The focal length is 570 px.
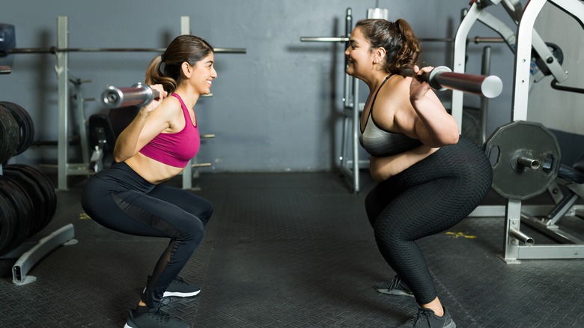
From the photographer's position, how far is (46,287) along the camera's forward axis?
8.02 ft

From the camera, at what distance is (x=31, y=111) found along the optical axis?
189 inches

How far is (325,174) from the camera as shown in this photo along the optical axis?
497cm

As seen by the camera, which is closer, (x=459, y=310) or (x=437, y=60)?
(x=459, y=310)

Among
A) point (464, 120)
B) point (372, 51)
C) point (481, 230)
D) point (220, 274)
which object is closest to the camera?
point (372, 51)

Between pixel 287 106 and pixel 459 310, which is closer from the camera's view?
pixel 459 310

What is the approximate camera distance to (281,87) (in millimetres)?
4984

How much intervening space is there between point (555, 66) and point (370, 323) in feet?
7.18

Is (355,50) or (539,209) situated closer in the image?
(355,50)

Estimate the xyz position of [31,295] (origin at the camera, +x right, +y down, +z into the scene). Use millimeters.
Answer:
(-1071, 541, 2363)

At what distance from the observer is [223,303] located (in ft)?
7.50

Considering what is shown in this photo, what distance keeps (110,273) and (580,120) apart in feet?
10.8

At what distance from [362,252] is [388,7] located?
8.95 ft

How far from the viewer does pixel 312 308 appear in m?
2.24

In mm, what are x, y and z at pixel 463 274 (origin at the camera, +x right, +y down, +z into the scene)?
(775, 500, 2600)

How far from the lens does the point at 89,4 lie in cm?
473

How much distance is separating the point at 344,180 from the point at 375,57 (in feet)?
9.01

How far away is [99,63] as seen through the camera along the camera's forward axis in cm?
479

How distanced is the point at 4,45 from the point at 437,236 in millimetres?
3355

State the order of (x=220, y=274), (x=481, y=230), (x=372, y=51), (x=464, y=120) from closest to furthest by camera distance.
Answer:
(x=372, y=51) < (x=220, y=274) < (x=481, y=230) < (x=464, y=120)

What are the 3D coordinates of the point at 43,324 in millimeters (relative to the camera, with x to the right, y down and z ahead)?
(-903, 583, 2084)

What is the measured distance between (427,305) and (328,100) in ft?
10.5

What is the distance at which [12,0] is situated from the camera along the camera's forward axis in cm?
470
